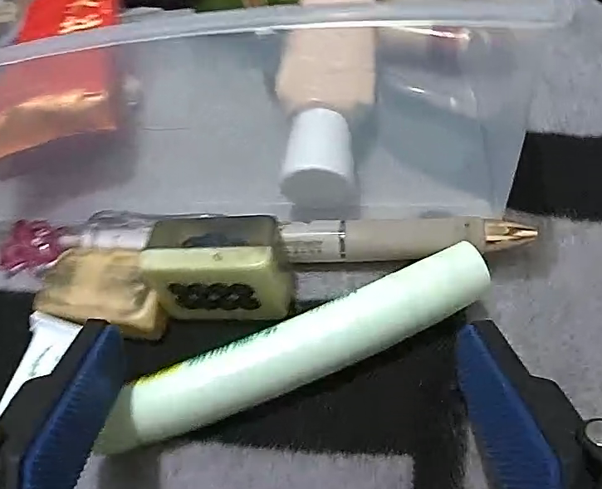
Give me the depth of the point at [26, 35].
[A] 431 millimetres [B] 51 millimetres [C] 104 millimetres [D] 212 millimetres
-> [D] 212 millimetres
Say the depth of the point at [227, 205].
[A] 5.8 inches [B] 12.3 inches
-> [A] 5.8 inches
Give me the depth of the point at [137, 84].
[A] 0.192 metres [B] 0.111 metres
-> [B] 0.111 metres
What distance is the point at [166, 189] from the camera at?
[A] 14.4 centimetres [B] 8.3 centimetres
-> [A] 14.4 centimetres
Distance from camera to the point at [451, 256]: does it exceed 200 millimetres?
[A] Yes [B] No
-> [B] No
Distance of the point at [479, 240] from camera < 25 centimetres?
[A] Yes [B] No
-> [A] Yes
